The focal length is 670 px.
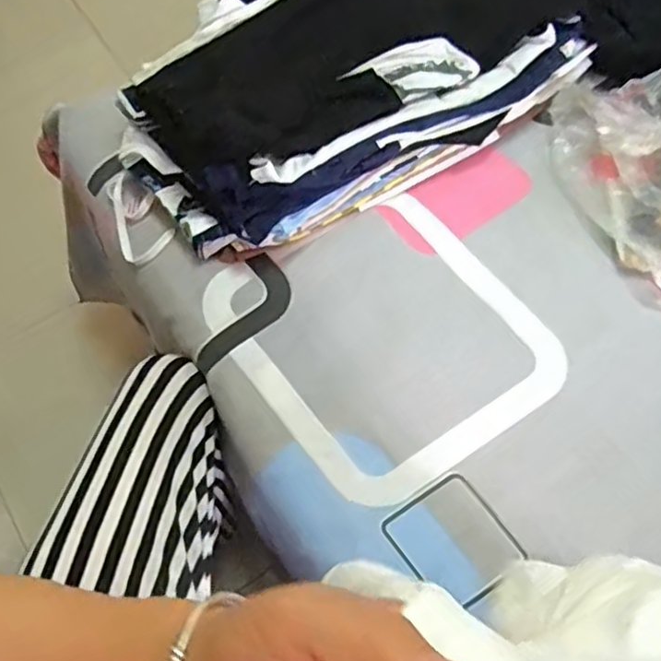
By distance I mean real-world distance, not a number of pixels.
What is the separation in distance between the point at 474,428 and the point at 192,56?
467 millimetres

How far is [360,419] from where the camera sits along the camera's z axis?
63.9 centimetres

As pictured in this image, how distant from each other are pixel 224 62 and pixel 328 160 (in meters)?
0.148

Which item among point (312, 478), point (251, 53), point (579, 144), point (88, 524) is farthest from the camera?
point (579, 144)

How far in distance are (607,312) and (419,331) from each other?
19.1 cm

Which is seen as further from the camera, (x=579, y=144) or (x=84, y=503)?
(x=579, y=144)

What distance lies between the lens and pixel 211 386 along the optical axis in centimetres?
66.2

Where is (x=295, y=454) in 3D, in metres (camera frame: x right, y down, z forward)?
(-0.034, 0.118, 0.630)

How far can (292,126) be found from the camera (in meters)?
0.655

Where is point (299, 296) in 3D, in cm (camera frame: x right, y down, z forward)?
(-3.2, -3.4, 68.1)

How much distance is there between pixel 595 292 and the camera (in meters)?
0.694

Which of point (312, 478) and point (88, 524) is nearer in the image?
point (88, 524)

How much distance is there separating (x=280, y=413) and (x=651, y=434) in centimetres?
34.8

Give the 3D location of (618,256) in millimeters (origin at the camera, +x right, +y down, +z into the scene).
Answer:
(293, -74, 702)

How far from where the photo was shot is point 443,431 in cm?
62.6

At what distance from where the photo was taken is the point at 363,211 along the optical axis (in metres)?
0.721

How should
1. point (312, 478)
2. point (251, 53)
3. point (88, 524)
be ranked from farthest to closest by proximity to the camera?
point (251, 53) → point (312, 478) → point (88, 524)

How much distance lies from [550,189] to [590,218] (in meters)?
0.054

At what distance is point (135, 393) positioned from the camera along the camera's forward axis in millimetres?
638

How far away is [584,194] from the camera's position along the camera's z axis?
737mm

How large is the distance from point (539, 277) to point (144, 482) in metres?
0.443

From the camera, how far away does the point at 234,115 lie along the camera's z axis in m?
0.639

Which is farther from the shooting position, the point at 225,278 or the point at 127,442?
the point at 225,278
